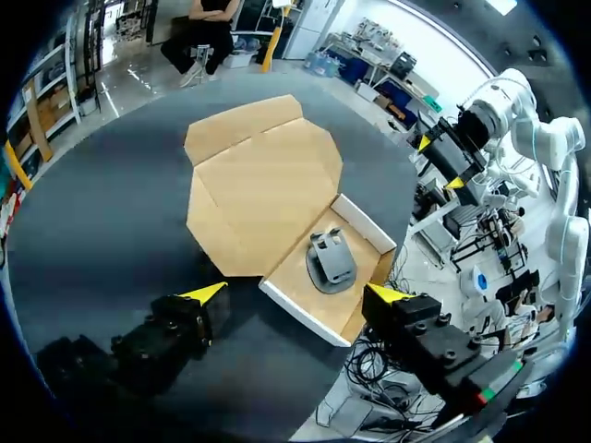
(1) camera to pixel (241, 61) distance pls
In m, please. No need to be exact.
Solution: 2.15 meters
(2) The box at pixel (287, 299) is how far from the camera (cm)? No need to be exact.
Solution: 21 centimeters
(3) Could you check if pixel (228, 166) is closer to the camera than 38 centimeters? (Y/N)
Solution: Y
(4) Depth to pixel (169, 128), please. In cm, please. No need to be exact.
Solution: 31 centimeters
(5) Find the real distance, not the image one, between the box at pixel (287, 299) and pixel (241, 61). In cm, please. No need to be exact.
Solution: 321 centimeters
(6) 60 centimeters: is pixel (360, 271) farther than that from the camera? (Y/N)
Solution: N
